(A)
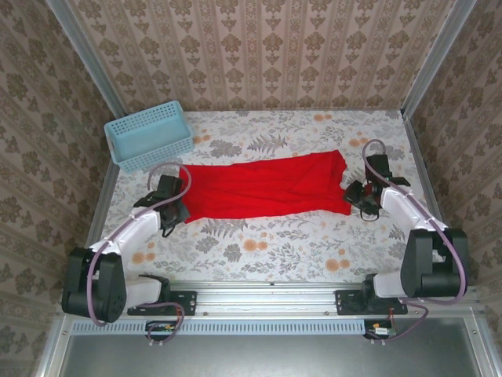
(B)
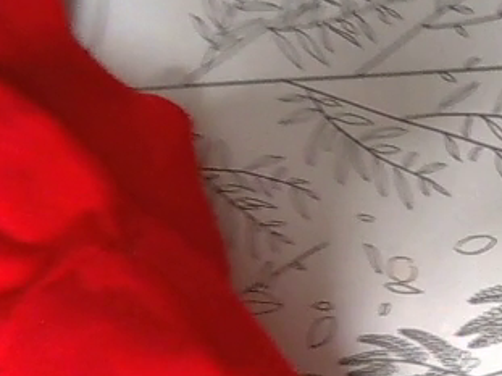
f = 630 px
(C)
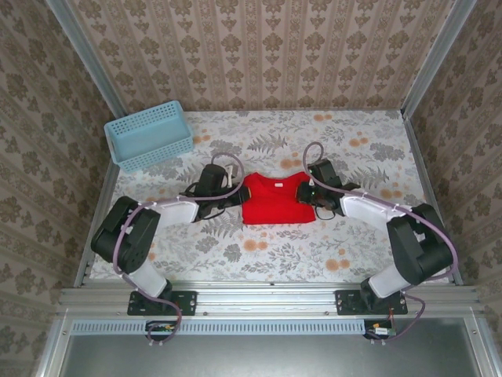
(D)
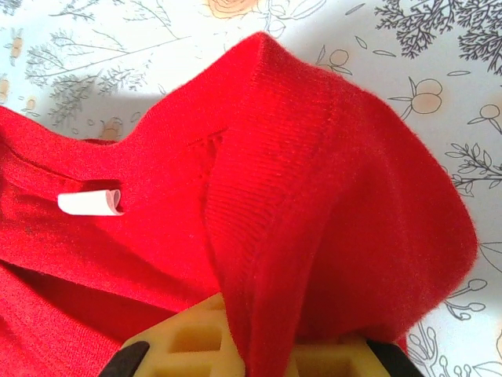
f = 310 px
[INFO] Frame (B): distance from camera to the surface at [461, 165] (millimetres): 132
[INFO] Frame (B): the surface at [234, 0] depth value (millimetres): 145
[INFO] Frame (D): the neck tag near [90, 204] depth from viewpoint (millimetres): 120
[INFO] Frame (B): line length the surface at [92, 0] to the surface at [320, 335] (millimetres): 95
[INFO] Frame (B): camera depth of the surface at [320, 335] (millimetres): 144
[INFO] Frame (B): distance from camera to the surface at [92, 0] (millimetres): 155
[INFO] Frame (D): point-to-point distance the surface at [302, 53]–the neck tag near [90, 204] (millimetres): 118
